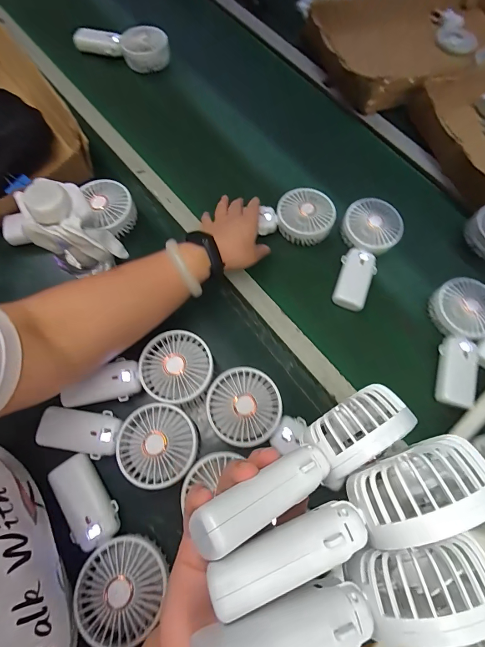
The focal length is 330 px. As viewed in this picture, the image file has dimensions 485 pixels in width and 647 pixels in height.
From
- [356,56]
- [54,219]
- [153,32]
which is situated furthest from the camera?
[356,56]

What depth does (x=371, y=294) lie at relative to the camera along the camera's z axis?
0.492 m

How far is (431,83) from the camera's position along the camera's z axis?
0.605 metres

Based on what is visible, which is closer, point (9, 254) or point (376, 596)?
point (376, 596)

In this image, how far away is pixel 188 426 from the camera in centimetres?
37.0

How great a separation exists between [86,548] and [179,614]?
0.184 metres

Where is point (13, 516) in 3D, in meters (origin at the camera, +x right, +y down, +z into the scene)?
(-0.166, 0.139, 0.237)

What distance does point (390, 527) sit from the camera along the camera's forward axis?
185 mm

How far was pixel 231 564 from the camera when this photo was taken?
18.2 cm

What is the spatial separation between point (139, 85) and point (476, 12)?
0.862m

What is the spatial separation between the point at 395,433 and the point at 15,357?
302 mm

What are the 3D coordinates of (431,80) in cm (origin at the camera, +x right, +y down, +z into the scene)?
(34.7, -44.6, 60.2)

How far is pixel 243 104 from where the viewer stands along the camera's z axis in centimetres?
75.0

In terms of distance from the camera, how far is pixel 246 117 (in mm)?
772

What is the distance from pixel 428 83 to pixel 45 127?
67.4cm

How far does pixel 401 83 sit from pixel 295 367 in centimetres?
58.2

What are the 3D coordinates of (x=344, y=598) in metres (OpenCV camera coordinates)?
(0.056, 0.150, 0.179)

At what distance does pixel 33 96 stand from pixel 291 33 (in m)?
0.632

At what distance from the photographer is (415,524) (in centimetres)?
17.8

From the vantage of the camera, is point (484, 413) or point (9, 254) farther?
point (9, 254)

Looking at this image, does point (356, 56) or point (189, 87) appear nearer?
point (189, 87)

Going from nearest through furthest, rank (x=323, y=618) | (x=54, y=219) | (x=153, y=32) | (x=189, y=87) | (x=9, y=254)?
(x=323, y=618) → (x=54, y=219) → (x=9, y=254) → (x=153, y=32) → (x=189, y=87)

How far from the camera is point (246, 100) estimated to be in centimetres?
74.2
